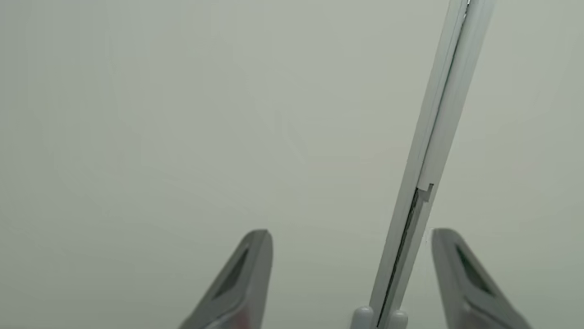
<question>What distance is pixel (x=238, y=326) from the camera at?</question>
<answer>80 millimetres</answer>
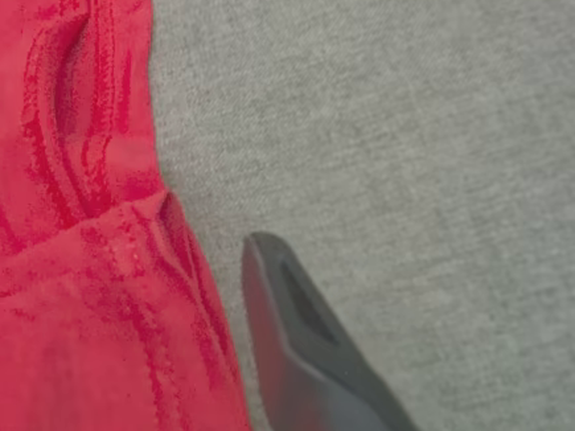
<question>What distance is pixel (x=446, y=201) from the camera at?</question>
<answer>142 millimetres</answer>
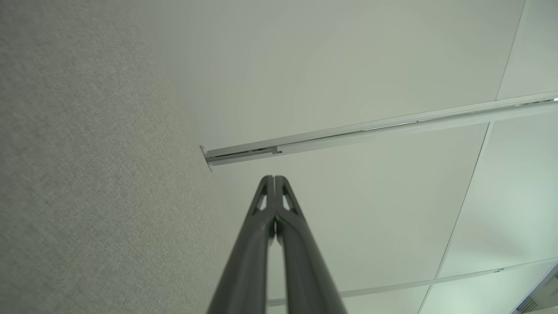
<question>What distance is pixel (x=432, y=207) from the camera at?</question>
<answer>947 millimetres</answer>
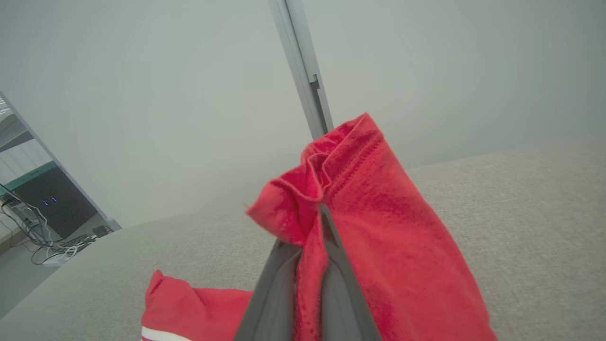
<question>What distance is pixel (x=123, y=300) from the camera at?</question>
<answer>286 millimetres</answer>
